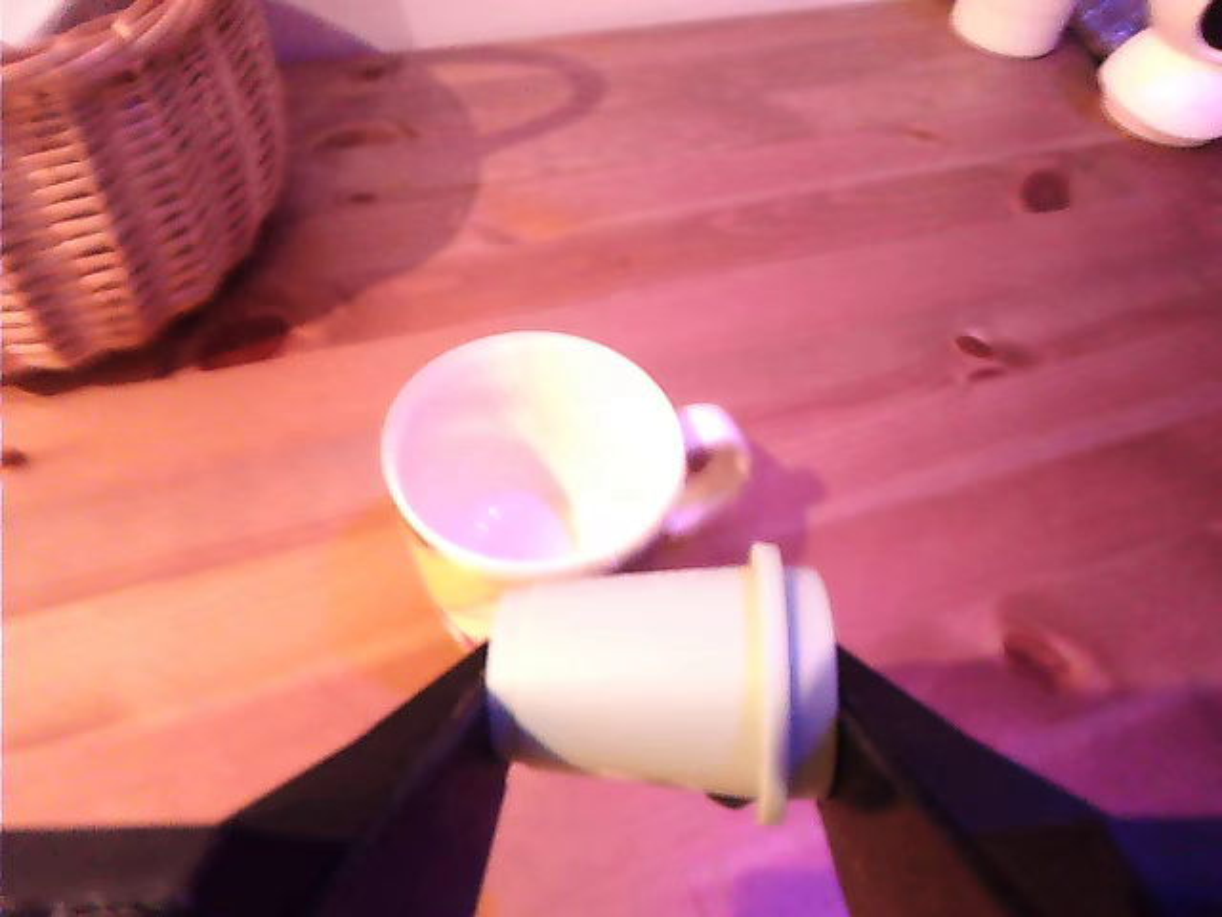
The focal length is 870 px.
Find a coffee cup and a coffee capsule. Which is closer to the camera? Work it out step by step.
Coffee cup: at (535, 459), depth: about 29.6 cm
Coffee capsule: at (659, 679), depth: about 10.7 cm
Compare the depths: 10.7 < 29.6
Closer: coffee capsule
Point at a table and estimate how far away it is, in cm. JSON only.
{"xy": [917, 266], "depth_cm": 42.2}
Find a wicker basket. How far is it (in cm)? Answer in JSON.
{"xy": [125, 172], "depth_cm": 28.7}
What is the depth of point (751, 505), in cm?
33.1
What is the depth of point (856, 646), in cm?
29.8
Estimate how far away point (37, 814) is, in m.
0.249
